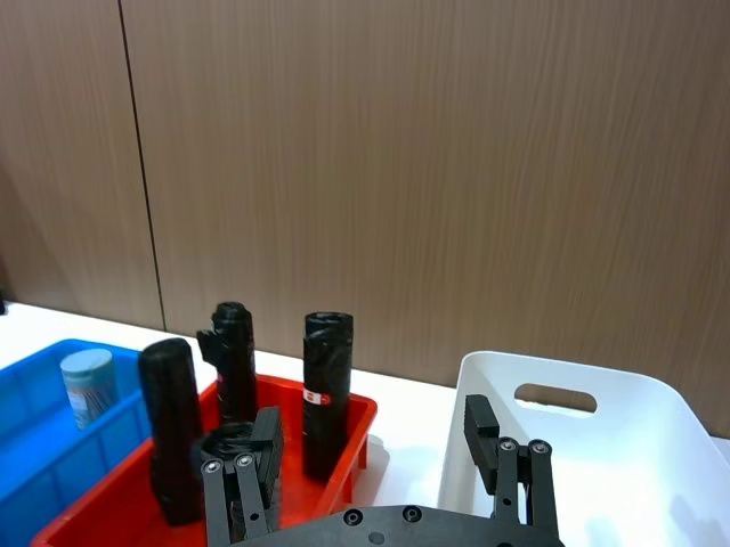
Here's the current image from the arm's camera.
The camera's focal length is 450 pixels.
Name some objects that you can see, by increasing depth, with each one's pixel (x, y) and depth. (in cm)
black wrapped cylinder: [169, 390]; 34.5 cm
red plastic bin: [122, 509]; 35.5 cm
blue plastic bin: [47, 464]; 35.8 cm
black wrapped cylinder: [329, 336]; 40.0 cm
white plastic bin: [641, 470]; 42.8 cm
black wrapped cylinder: [228, 347]; 42.9 cm
jar with blue lid: [89, 375]; 46.8 cm

